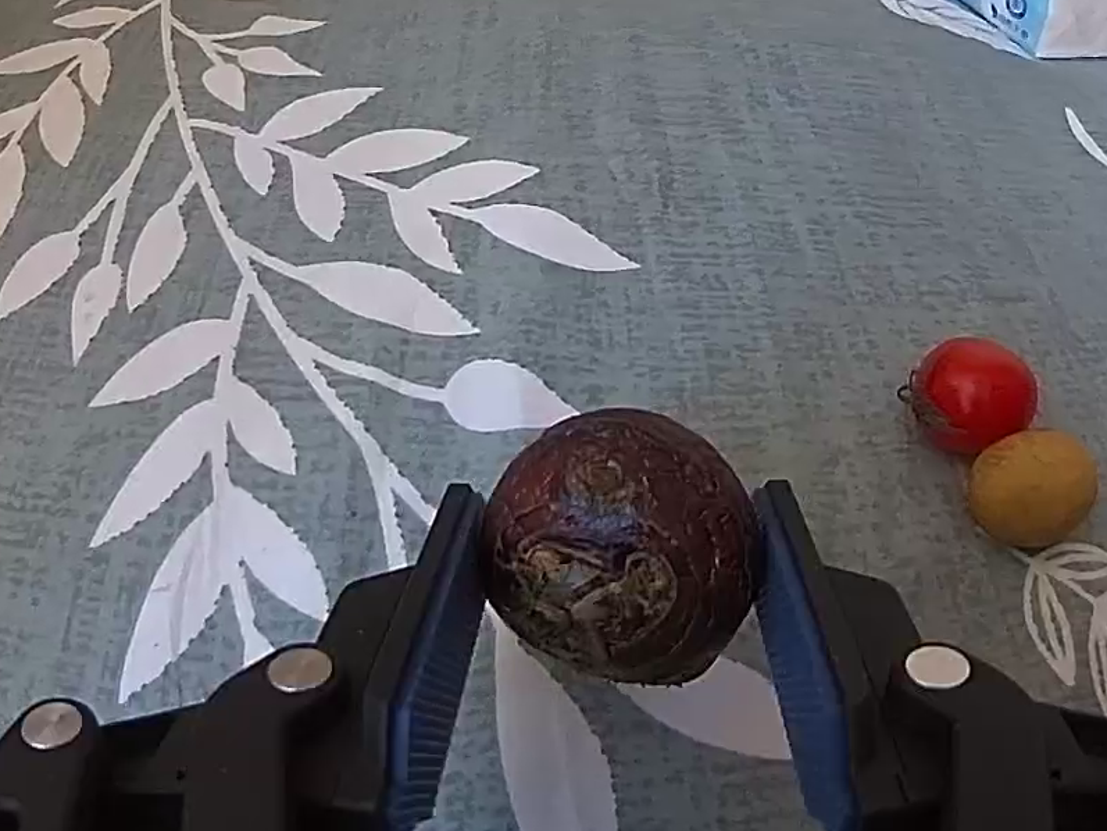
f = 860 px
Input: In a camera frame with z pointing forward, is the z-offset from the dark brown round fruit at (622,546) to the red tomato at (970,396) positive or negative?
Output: Positive.
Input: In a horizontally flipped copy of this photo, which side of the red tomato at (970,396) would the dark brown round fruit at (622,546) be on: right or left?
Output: Right.
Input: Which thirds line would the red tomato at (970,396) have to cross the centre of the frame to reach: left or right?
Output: Left.
